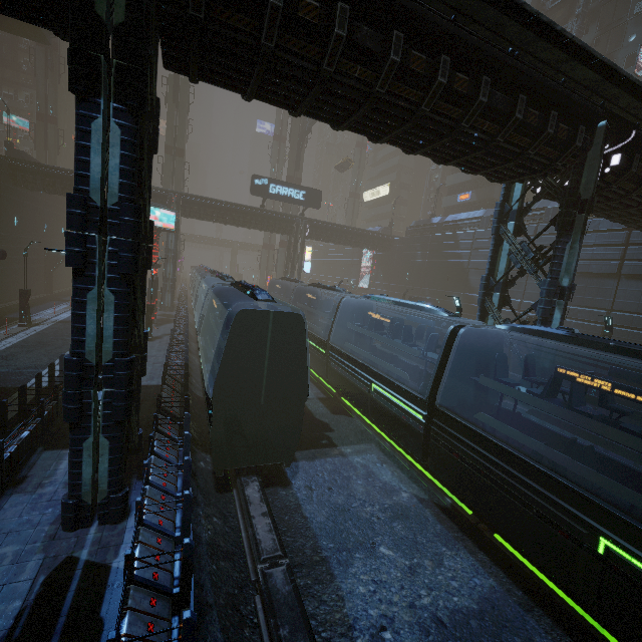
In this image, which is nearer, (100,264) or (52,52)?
(100,264)

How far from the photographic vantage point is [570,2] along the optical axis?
3603 centimetres

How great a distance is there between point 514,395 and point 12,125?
241 ft

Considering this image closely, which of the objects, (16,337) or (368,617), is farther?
(16,337)

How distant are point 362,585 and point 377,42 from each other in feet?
39.8

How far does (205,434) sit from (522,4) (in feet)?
49.9

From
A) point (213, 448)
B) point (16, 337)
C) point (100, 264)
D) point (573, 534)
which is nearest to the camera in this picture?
point (100, 264)

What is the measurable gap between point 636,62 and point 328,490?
41932mm

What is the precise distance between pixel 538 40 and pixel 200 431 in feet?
50.9

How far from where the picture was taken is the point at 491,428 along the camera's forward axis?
9.34 metres

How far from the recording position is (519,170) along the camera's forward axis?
1070cm

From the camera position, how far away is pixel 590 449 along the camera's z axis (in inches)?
318

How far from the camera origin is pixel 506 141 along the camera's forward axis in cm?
936

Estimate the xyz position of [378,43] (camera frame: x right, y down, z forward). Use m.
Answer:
(1.24, -5.97, 6.91)

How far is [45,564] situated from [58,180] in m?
33.3

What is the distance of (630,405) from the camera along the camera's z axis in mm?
19516

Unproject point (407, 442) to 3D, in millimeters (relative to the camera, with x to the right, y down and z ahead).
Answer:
(3155, 4432, 11672)

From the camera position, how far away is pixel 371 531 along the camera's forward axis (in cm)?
909

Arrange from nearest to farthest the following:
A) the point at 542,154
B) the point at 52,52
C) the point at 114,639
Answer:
the point at 114,639
the point at 542,154
the point at 52,52

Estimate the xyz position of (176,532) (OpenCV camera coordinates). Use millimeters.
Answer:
(-3036, 4422, 6723)

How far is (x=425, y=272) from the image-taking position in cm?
3681

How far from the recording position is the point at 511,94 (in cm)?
869

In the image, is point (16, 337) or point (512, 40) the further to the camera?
point (16, 337)
